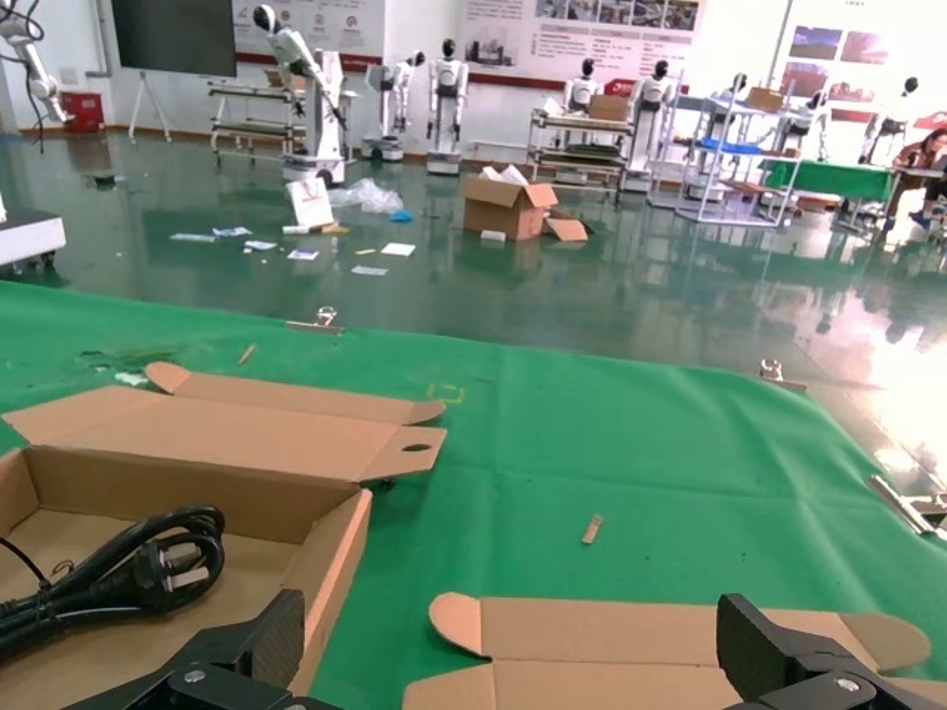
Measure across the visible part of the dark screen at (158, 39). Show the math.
Physical span: about 109.5 cm
Opposite edges: (117, 39), (234, 39)
Span in the image = 234 - 117 = 117 px
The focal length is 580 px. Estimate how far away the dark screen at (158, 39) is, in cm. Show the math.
Distance = focal length * physical span / span in the image = 580 * 109.5 / 117 = 542.8 cm
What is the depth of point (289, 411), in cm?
55.6
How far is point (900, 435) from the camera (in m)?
2.25
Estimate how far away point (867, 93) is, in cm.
495.5
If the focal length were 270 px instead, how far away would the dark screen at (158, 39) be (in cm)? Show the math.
Distance = focal length * physical span / span in the image = 270 * 109.5 / 117 = 252.7 cm
